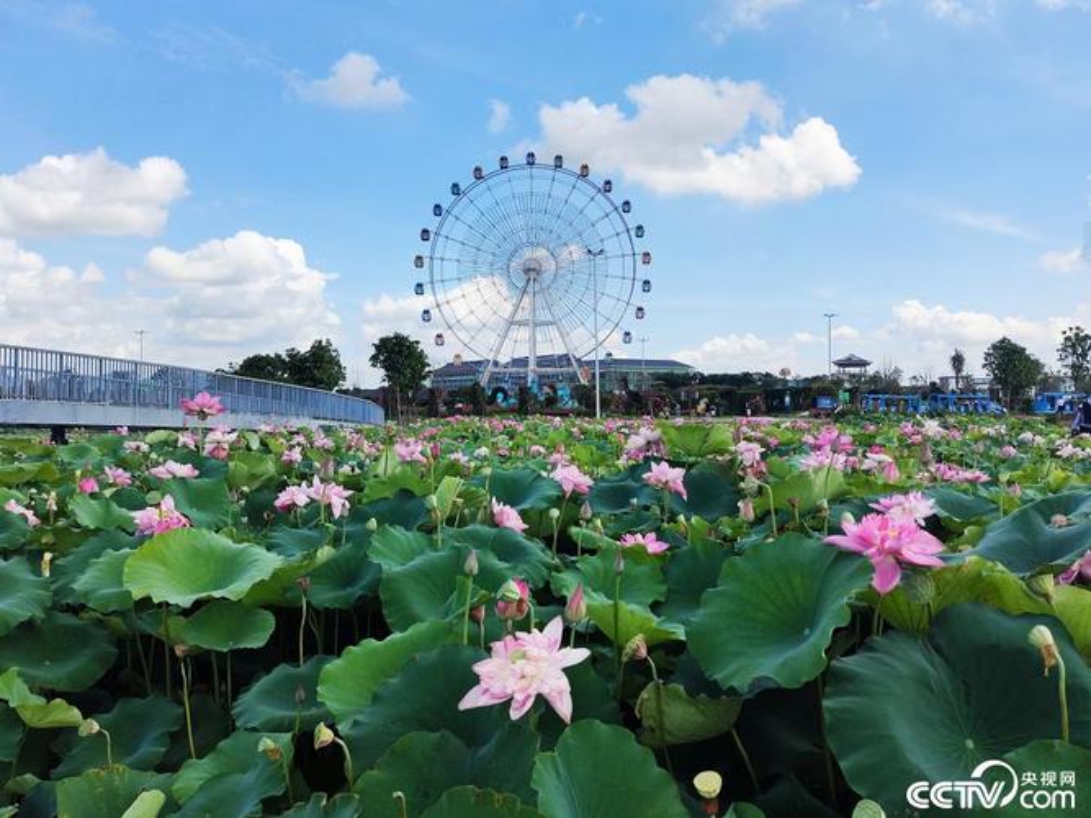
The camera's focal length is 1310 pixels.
Q1. how wide the green lotus leaf @ (776, 612) is?
A1. 0.39 metres

Q2. 0.1 metres wide hole, the pink lotus flower @ (527, 673) pass or not
A2. Nope

